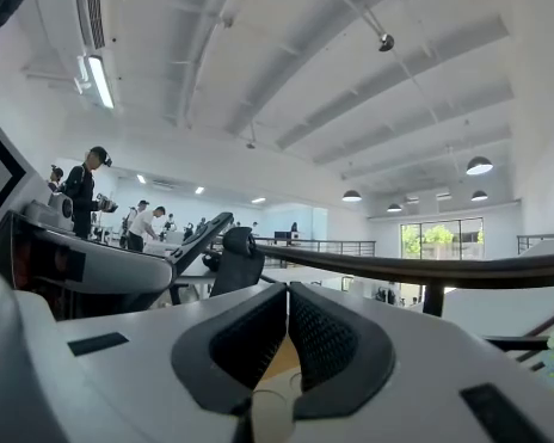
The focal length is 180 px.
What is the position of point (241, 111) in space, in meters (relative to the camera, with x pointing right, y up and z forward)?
(-0.793, 2.345, 3.412)

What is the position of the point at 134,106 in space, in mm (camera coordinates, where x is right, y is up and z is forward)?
(-3143, 2332, 2839)

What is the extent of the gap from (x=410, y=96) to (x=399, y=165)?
2355 millimetres

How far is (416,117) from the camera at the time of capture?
9.525 ft

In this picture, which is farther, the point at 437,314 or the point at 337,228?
the point at 337,228

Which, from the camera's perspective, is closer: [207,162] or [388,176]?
[207,162]

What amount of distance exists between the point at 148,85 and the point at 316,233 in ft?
19.044

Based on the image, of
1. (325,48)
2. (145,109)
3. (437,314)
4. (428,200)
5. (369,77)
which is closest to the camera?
(437,314)

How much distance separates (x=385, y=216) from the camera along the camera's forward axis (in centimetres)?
544.6

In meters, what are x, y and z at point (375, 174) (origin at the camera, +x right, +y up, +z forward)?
(3.110, 1.407, 5.069)

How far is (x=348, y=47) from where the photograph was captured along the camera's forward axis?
1755 mm

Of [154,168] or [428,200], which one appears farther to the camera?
[428,200]

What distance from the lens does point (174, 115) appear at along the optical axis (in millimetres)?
3304

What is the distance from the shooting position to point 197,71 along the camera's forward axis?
2.033m

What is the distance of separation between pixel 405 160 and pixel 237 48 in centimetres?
494.2

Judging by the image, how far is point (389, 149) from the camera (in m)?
4.075

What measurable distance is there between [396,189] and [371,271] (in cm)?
605.8

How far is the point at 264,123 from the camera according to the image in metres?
3.905

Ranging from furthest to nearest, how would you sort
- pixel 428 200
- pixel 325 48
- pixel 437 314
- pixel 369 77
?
pixel 428 200, pixel 369 77, pixel 325 48, pixel 437 314

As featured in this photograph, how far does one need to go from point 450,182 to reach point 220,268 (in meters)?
6.523

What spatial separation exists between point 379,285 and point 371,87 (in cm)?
734.0

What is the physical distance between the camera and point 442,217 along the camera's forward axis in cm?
433.8

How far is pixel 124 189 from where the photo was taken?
4.494m
